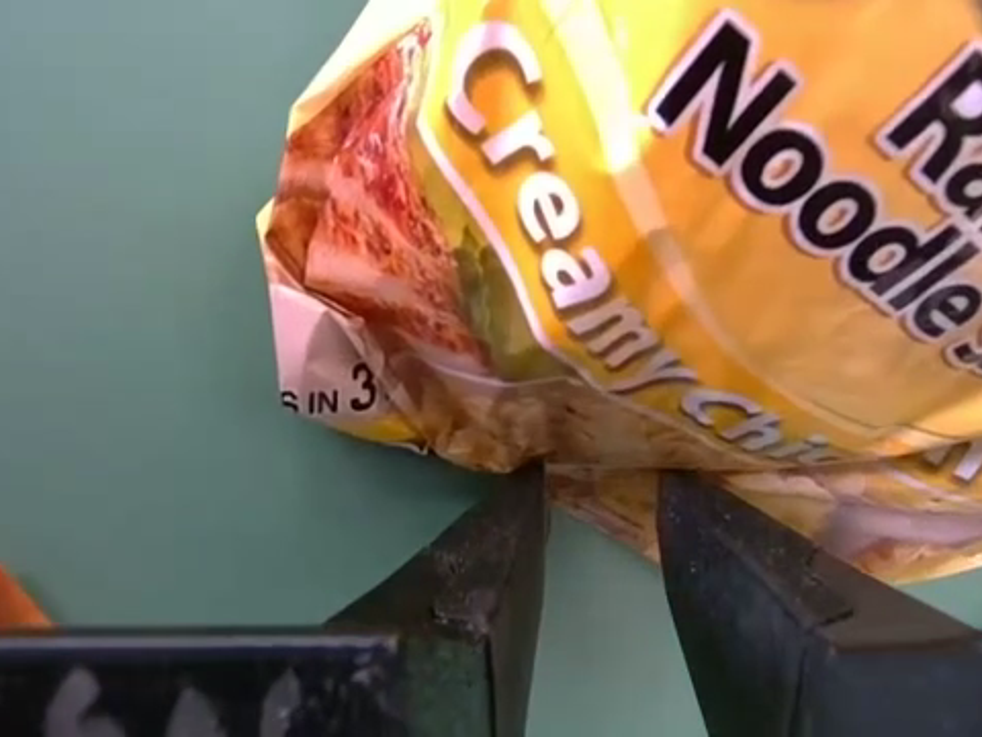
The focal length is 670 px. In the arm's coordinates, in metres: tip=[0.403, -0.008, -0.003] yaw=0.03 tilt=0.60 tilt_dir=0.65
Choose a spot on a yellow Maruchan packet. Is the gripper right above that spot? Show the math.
Yellow Maruchan packet: pixel (802, 267)
Where the gripper would land: (600, 491)
Error right in the image ≈ -0.014 m (measured parallel to the ground, though from here the point appears right of the landing spot)
Error up in the image ≈ 0.028 m
Image right, in the arm's axes = (cos(yaw), sin(yaw)) = (cos(0.03), sin(0.03)) = (1.000, 0.030)
Image up, in the arm's axes = (-sin(yaw), cos(yaw)) = (-0.030, 1.000)
Move = error right × image right + error up × image up = -0.014 × (1.000, 0.030) + 0.028 × (-0.030, 1.000) = (-0.015, 0.028) m
New position = tip + move = (0.403, -0.008) + (-0.015, 0.028) = (0.388, 0.020) m
Distance to move = √((-0.015)² + 0.028²) = 0.032 m
Lined up (within 0.02 m)? 0.032 ≥ 0.02, so no
